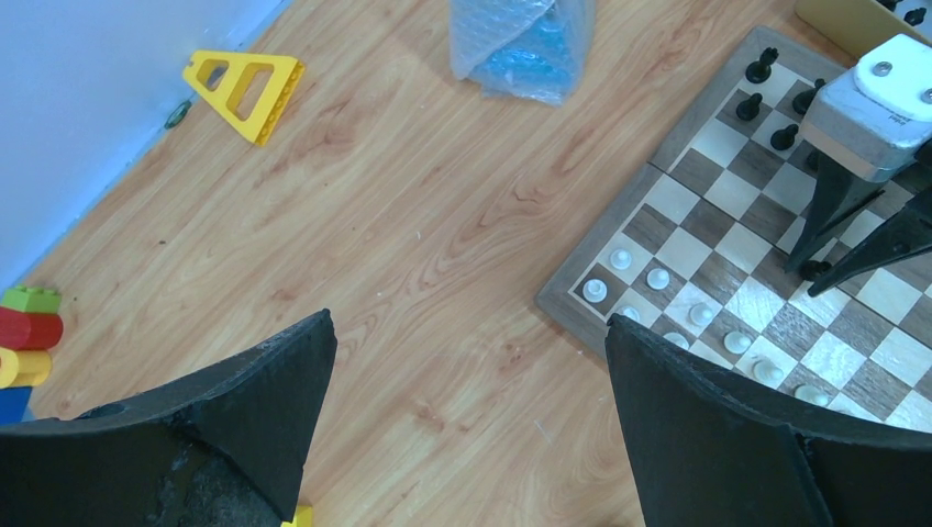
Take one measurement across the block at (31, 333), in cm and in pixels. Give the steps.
Physical size ≈ 3.7 cm
Edge pixels: (31, 313), (31, 349)
Size in the image = 349 − 313 = 36 px
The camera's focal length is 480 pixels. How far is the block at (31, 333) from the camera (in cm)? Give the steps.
Distance = focal length × physical size ÷ size in the image = 480 × 3.7 ÷ 36 = 49.3 cm
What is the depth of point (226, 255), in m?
0.473
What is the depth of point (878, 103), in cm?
18.1
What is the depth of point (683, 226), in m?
0.362
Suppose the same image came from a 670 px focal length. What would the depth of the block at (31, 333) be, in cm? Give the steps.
Distance = focal length × physical size ÷ size in the image = 670 × 3.7 ÷ 36 = 68.9 cm
